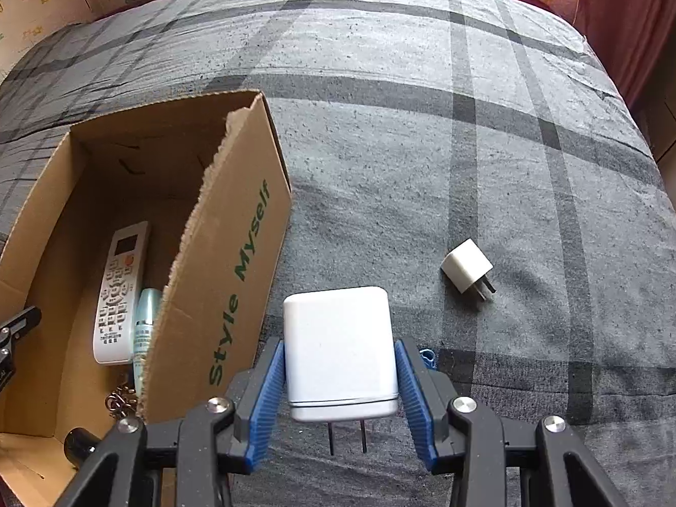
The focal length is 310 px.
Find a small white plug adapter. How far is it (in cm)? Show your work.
Position in the image: (340, 357)
Edges: (285, 361), (393, 350)
Apparent size = sqrt((393 - 285)^2 + (361 - 350)^2) = 109 px
Physical size: about 3.9 cm
Distance from the camera = focal length * physical size / apparent size = 310 * 3.9 / 109 = 11.1 cm
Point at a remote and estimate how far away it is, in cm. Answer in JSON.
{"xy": [120, 289], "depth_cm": 21.7}
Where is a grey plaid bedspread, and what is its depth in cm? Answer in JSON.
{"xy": [439, 115], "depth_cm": 30.7}
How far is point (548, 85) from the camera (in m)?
0.344
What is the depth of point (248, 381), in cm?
8.9
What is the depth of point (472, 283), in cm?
21.5
